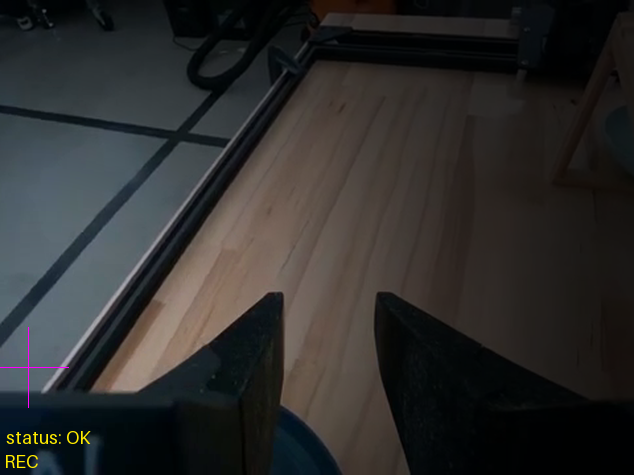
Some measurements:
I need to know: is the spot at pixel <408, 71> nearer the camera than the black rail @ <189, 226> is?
no
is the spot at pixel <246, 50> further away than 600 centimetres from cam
no
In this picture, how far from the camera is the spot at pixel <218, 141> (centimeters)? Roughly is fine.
210 centimetres
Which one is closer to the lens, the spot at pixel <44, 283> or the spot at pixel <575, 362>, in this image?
the spot at pixel <575, 362>
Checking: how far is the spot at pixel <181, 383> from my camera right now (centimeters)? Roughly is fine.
6 centimetres
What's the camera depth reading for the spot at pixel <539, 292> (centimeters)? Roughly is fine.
39 centimetres
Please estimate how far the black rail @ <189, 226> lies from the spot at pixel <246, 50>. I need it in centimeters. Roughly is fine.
246 centimetres
